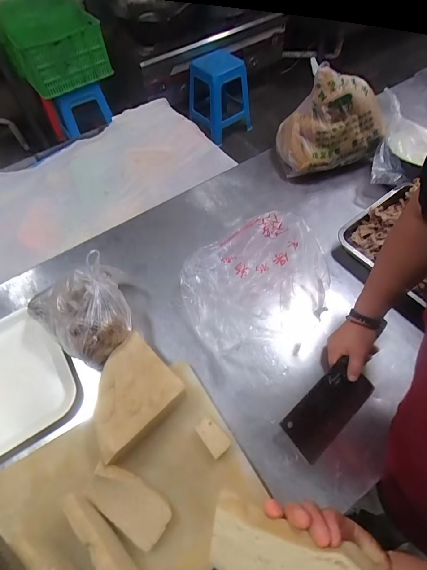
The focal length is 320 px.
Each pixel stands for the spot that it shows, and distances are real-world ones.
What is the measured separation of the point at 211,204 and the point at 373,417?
642mm

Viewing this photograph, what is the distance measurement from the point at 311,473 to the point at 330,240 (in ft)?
1.751

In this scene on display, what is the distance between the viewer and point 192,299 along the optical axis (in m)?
0.676

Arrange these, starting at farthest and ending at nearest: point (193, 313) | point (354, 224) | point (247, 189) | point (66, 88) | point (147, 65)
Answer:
point (147, 65) → point (66, 88) → point (247, 189) → point (354, 224) → point (193, 313)

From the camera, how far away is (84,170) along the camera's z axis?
39.09 inches

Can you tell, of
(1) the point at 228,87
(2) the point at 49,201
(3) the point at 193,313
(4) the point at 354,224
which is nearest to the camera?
(3) the point at 193,313

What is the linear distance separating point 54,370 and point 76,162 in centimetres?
69.0

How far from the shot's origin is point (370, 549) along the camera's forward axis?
328mm

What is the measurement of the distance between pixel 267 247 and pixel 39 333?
53.4 centimetres

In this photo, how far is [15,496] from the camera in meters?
0.540

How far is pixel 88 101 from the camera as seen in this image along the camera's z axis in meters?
1.753

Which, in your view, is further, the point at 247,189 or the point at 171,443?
the point at 247,189

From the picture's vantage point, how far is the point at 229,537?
12.54 inches

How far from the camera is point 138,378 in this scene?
0.578 metres

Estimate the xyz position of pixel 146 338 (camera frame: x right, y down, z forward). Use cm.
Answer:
(-14.4, 11.6, 68.6)

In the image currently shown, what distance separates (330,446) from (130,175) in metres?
0.915

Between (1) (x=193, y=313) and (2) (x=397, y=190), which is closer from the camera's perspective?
(1) (x=193, y=313)

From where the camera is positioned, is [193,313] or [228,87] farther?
[228,87]

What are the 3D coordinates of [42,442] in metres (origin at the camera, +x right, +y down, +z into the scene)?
(-0.323, 0.297, 0.600)

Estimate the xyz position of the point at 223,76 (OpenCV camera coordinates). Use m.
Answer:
(0.063, -1.373, 2.087)

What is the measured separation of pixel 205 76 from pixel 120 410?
2350 millimetres

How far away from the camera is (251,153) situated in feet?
8.795

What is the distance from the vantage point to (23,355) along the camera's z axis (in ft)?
2.208
